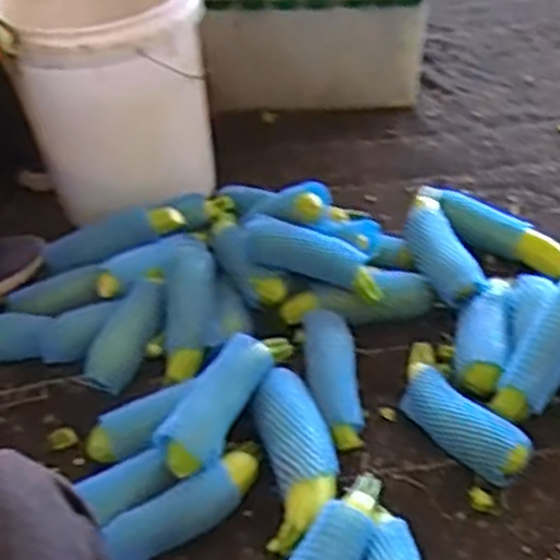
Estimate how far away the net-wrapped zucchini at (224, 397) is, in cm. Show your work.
Edges: (280, 343), (176, 479)
True span ≈ 22.2 cm
Span in the image = √((280 − 176)² + (479 − 343)²) = 171 px
Focal length ≈ 830 px
Distance from the camera = focal length × true span ÷ span in the image = 830 × 22.2 ÷ 171 = 107.8 cm
